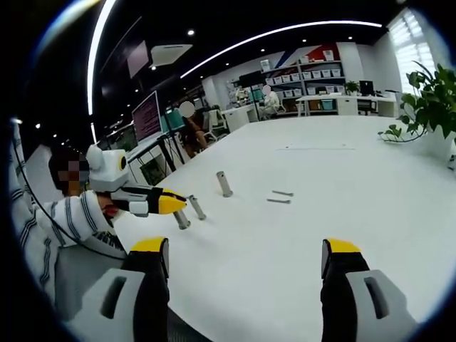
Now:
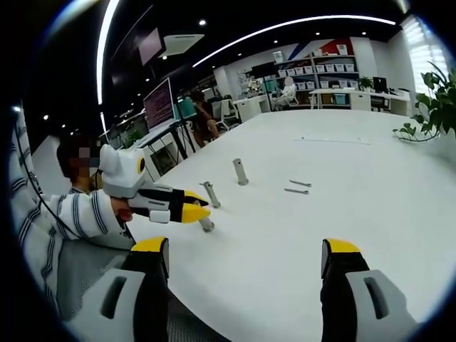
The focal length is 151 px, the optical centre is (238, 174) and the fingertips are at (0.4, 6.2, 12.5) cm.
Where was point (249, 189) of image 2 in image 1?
[233, 200]
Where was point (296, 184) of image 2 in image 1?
[279, 194]
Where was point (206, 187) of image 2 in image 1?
[191, 200]
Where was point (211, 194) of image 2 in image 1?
[195, 206]
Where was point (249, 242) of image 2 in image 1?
[233, 252]
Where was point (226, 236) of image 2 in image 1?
[214, 246]
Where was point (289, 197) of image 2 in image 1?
[272, 207]
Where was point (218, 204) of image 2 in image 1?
[203, 216]
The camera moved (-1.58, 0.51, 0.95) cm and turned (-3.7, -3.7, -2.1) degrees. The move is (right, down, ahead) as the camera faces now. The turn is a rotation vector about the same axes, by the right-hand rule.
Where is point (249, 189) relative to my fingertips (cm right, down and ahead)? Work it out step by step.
Same point in image 1: (233, 200)
Lens distortion: small
Corrected for the turn = (233, 200) rotated by (3.7, 3.7, 2.1) degrees = (242, 190)
Parallax in x = 242 − 249 = -7 px, too small to triangulate
Depth ≈ 34.9 cm
Right of the camera ≈ 2.7 cm
Down from the camera ≈ 3.5 cm
From the fingertips = (right, down, depth) − fingertips = (2.7, 3.5, 34.9) − (0.4, 6.2, 12.5) = (2.3, -2.7, 22.4) cm
Between the fingers? no
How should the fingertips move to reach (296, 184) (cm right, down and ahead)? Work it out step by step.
Same point in image 1: (279, 194)
Lens distortion: small
Corrected for the turn = (279, 194) rotated by (3.7, 3.7, 2.1) degrees = (289, 186)
Parallax in x = 289 − 296 = -7 px, too small to triangulate
Depth ≈ 31.2 cm
Right of the camera ≈ 12.8 cm
Down from the camera ≈ 2.3 cm
From the fingertips = (right, down, depth) − fingertips = (12.8, 2.3, 31.2) − (0.4, 6.2, 12.5) = (12.4, -3.9, 18.7) cm
Between the fingers? no
